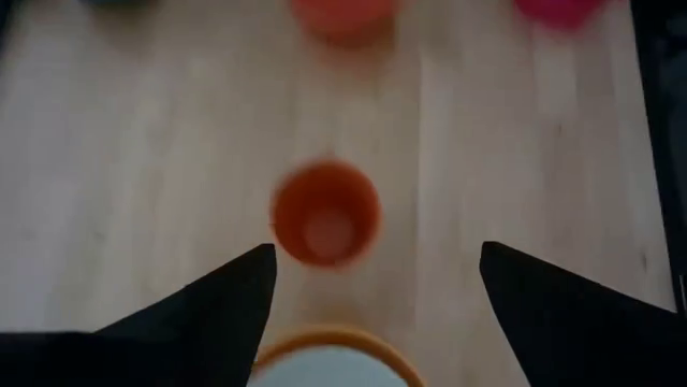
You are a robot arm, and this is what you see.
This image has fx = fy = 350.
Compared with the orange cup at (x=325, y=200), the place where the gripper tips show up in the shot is lower.
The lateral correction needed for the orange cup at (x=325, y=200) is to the left.
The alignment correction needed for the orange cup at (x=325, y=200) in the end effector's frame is 2.9 centimeters to the left and 5.2 centimeters down.
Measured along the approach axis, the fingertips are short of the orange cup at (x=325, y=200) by 18.9 centimeters.
